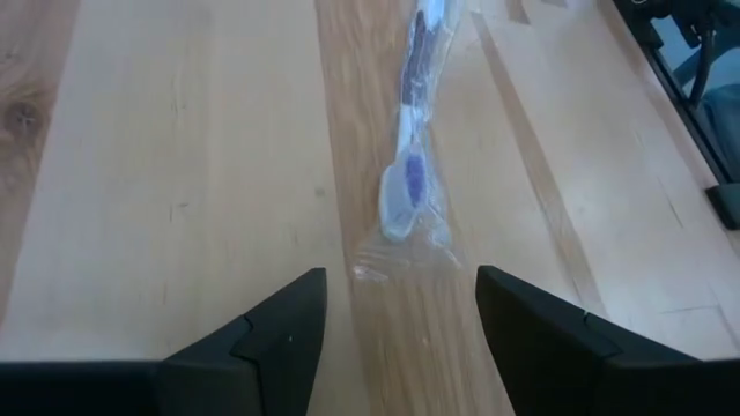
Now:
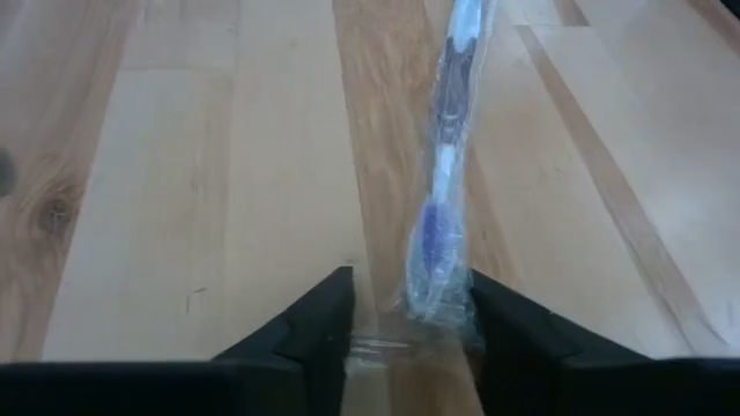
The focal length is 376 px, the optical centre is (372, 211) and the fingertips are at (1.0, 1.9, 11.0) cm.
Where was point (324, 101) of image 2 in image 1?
[301, 52]
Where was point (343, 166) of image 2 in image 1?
[317, 113]
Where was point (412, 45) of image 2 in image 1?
[381, 13]
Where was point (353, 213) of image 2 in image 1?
[324, 153]
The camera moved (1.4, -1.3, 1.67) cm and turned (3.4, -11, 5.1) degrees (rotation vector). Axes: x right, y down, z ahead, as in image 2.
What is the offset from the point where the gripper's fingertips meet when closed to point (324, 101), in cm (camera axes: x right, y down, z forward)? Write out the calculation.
Same point in image 1: (301, 52)
Lens distortion: small
Corrected for the turn = (301, 52) rotated by (-3.4, 11, -5.1) degrees = (362, 84)
Disparity in x = 362 - 324 = 38 px
Pixels from centre = 362 - 372 = -10 px
Depth = (focal length × move right - pixels from centre × move ahead) / disparity = (376 × 1.4 - (-10) × 1.67) / 38 = (526.4 - (-16.7)) / 38 = 543.1 / 38 = 14.3 cm
Right of the camera = (x - centre x) × depth / focal length = (324 - 372) × 14.3 / 376 = -1.8 cm
Down from the camera = (y - centre y) × depth / focal length = (101 - 211) × 14.3 / 376 = -4.2 cm
From the fingertips = (right, down, depth) - fingertips = (-1.8, -4.2, 14.3) - (1.0, 1.9, 11.0) = (-2.8, -6.1, 3.3) cm
Would the fingertips close on that exact spot? no
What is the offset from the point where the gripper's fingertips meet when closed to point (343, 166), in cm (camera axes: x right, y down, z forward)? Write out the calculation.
Same point in image 1: (317, 113)
Lens distortion: small
Corrected for the turn = (317, 113) rotated by (-3.4, 11, -5.1) degrees = (382, 139)
Disparity in x = 382 - 343 = 39 px
Pixels from centre = 382 - 372 = 10 px
Depth = (focal length × move right - pixels from centre × move ahead) / disparity = (376 × 1.4 - 10 × 1.67) / 39 = (526.4 - 16.7) / 39 = 509.7 / 39 = 13.1 cm
Right of the camera = (x - centre x) × depth / focal length = (343 - 372) × 13.1 / 376 = -1.0 cm
Down from the camera = (y - centre y) × depth / focal length = (166 - 211) × 13.1 / 376 = -1.6 cm
From the fingertips = (right, down, depth) - fingertips = (-1.0, -1.6, 13.1) - (1.0, 1.9, 11.0) = (-2.0, -3.5, 2.1) cm
Would the fingertips close on that exact spot? no
